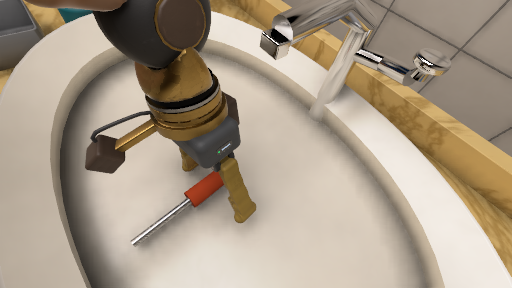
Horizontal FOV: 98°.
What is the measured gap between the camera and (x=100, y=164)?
185mm

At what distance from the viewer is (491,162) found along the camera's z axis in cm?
36.5

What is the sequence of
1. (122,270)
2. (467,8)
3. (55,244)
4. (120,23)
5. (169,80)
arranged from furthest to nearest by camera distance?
(467,8), (122,270), (55,244), (169,80), (120,23)

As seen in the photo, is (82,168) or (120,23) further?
(82,168)

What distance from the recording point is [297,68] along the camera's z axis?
1.385 feet

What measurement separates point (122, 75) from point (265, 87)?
0.28 meters

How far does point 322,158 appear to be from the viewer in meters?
0.39

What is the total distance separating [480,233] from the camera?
26.8 centimetres

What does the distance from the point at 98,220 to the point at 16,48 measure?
0.38 meters

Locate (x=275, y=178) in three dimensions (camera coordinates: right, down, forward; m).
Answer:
(0.031, 0.055, 0.354)

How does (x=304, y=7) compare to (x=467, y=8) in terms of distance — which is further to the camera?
(x=467, y=8)

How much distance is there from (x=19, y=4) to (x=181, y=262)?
24.09 inches

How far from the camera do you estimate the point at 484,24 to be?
35.72 inches

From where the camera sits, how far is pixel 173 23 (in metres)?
0.13

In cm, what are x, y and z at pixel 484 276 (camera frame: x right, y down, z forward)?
(25.3, 14.7, 24.9)

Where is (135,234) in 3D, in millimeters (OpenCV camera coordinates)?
(-153, 115, 285)

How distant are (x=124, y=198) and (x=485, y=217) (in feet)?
1.88

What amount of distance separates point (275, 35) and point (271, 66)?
0.25m

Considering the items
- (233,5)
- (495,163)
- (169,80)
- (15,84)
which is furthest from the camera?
(233,5)

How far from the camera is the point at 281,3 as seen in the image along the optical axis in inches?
22.55

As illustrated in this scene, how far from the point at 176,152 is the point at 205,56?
0.25m

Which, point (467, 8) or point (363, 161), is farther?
point (467, 8)

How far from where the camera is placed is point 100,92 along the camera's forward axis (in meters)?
0.41
